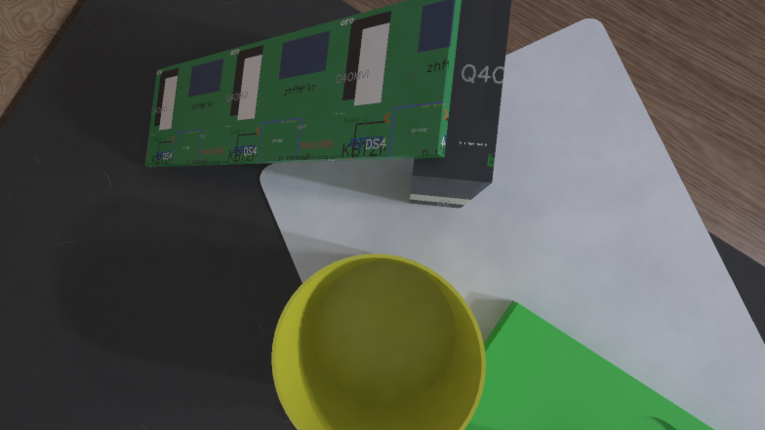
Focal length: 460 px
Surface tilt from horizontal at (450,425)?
90°
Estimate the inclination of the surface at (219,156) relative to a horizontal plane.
31°
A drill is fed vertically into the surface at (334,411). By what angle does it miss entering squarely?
88°
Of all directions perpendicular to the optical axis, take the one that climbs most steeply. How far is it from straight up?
84°
